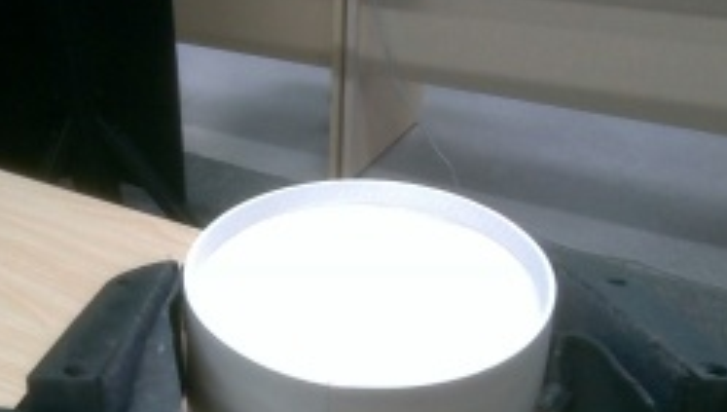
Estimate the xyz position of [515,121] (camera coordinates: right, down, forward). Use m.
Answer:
(0.512, -0.285, 2.268)

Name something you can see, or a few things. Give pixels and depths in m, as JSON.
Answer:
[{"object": "white cup", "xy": [363, 276], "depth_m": 0.092}]

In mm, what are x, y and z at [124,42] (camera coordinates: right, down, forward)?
(-484, -329, 1270)

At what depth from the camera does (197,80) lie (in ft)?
8.124

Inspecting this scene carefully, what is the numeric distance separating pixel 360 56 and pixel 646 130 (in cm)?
111.9

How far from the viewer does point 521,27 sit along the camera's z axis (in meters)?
1.462

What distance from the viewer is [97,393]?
2.48 inches

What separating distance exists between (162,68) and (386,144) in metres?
0.827

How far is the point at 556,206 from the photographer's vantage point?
5.809 ft

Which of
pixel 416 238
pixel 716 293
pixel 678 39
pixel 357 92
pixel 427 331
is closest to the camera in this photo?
pixel 427 331

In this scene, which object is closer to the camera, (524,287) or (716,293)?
(524,287)

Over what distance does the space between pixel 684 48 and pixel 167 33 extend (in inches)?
39.94

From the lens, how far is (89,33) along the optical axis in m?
1.254

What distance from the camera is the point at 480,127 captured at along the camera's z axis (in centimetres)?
222.5

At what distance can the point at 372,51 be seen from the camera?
165.8 cm

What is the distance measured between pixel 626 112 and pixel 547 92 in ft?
0.556

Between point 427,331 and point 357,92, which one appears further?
point 357,92

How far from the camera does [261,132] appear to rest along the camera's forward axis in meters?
2.078
